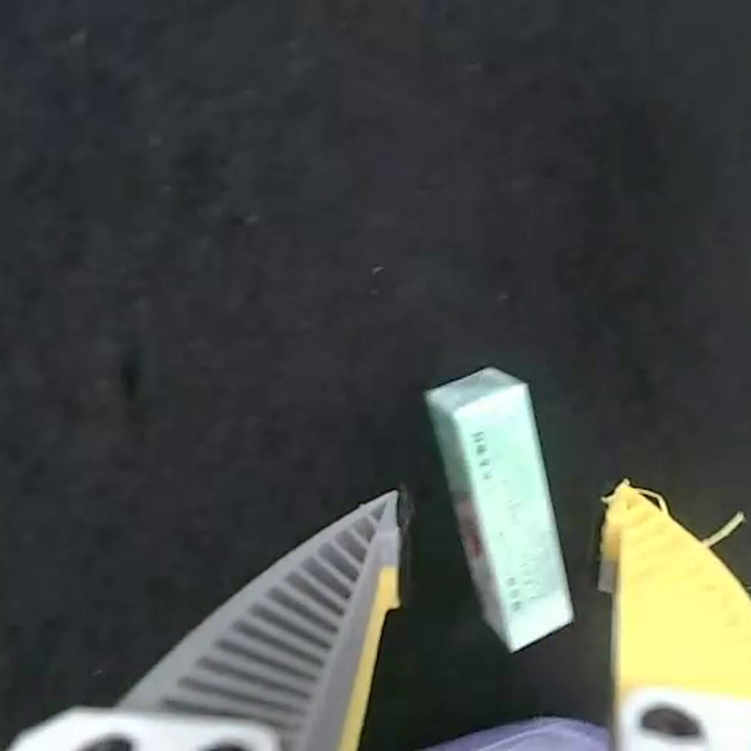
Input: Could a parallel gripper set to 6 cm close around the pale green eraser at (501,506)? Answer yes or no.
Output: yes
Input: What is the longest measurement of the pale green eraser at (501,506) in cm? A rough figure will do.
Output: 6 cm
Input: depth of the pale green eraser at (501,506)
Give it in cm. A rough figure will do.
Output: 15 cm
